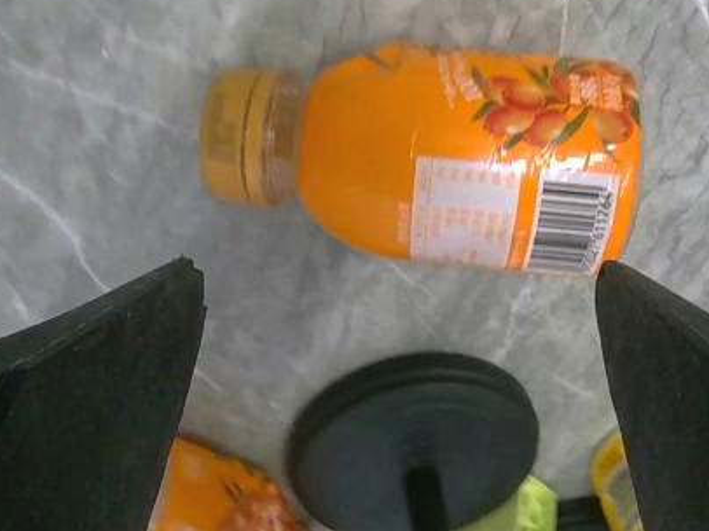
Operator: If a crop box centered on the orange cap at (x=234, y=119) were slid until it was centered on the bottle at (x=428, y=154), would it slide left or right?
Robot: Right
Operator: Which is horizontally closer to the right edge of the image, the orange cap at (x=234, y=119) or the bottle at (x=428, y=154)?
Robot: The bottle
